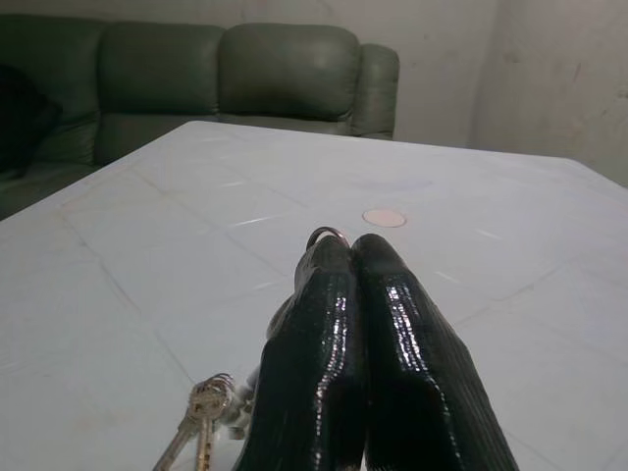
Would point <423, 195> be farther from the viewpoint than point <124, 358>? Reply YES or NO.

YES

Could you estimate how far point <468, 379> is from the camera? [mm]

61 millimeters

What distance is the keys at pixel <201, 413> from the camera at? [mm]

206 millimeters

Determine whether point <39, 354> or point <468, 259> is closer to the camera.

point <39, 354>

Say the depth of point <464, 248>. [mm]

399 millimeters

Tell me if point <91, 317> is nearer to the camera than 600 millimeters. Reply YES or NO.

YES

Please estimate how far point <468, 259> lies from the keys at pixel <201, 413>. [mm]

277 millimeters

